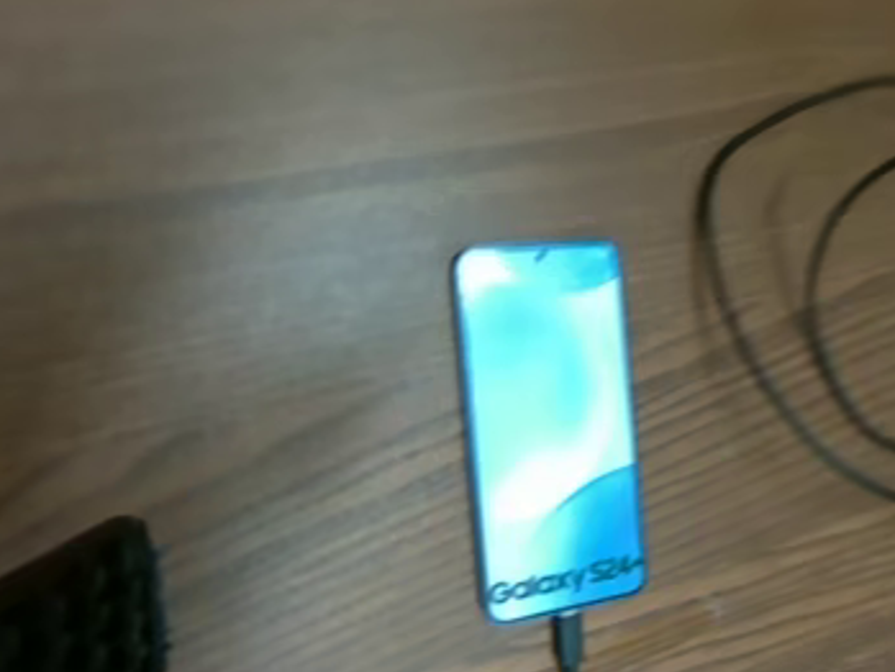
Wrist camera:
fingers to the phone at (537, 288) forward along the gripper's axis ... 24.9 cm
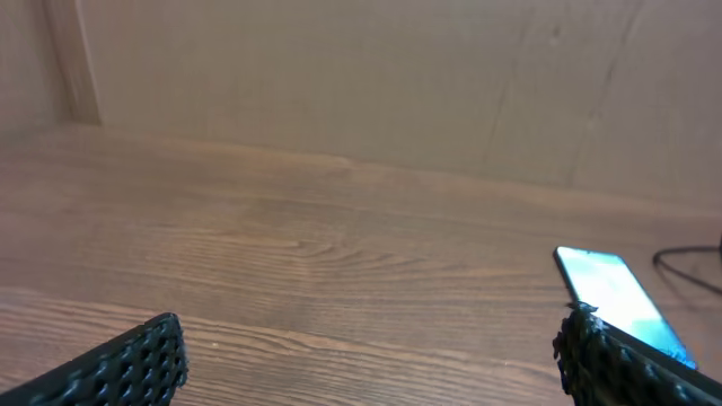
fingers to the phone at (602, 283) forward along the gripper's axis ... 23.5 cm
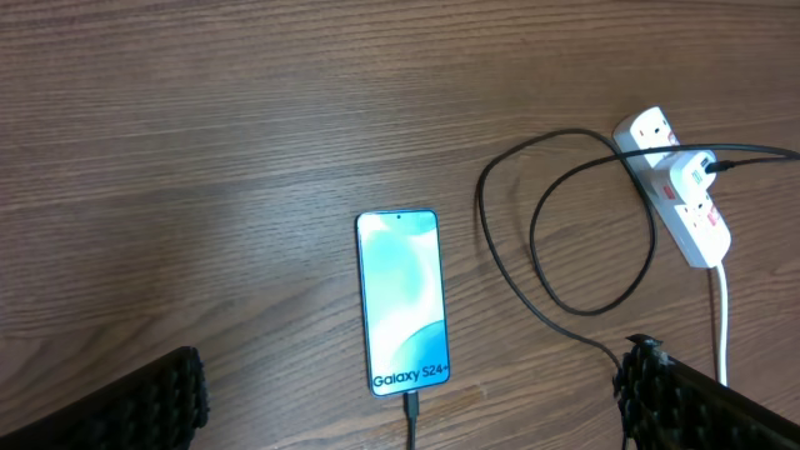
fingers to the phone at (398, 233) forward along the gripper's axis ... 24.9 cm
